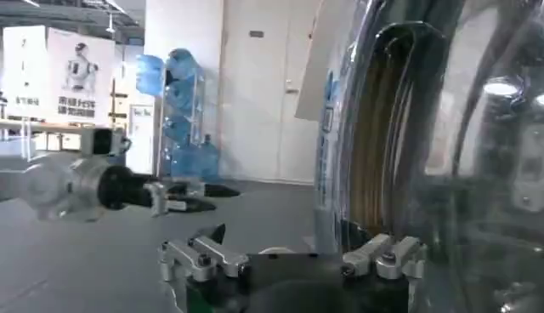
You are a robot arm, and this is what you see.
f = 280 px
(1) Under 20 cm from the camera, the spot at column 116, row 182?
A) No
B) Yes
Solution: A
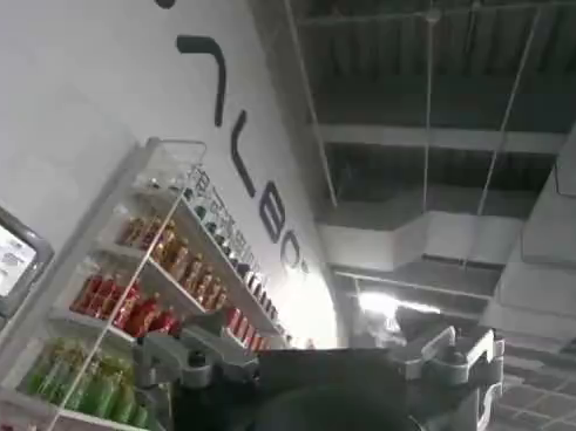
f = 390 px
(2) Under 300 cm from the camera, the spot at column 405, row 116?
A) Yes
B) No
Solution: B
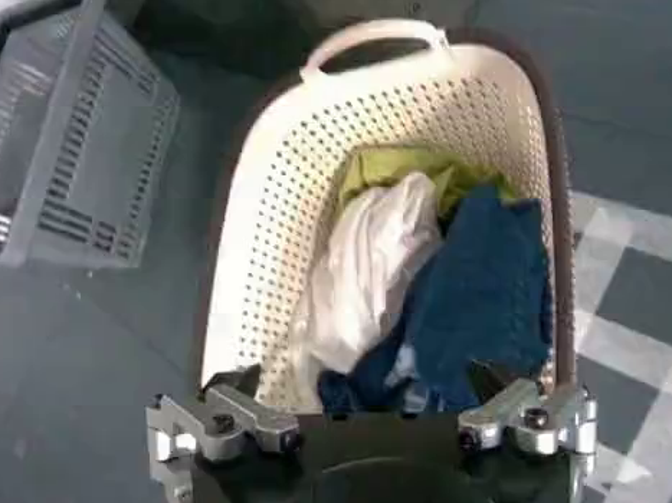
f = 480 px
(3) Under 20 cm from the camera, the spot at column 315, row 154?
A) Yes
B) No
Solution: B
